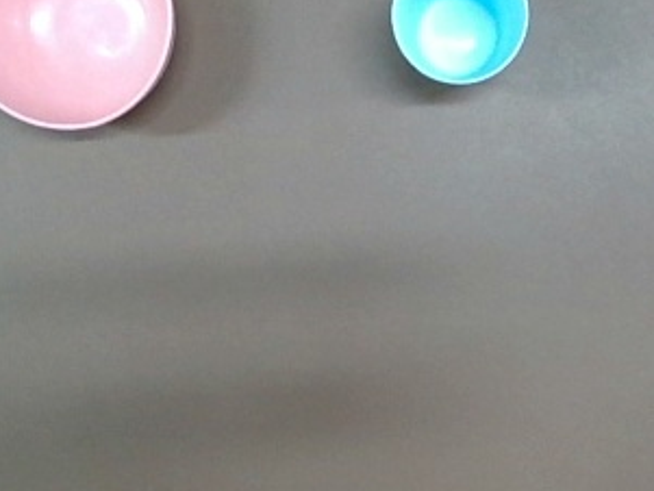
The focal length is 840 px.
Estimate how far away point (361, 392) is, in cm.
57.9
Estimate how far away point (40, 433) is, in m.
0.58
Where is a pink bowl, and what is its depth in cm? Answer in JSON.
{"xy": [59, 5], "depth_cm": 53.5}
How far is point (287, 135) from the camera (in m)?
0.56
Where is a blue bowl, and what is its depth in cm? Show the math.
Position in the image: (461, 14)
Edge pixels: (392, 15), (529, 15)
Size in pixels = 529 - 392 = 137 px
True size ≈ 8.1 cm
Distance from the camera = focal length × true size / size in pixels = 840 × 8.1 / 137 = 49.7 cm
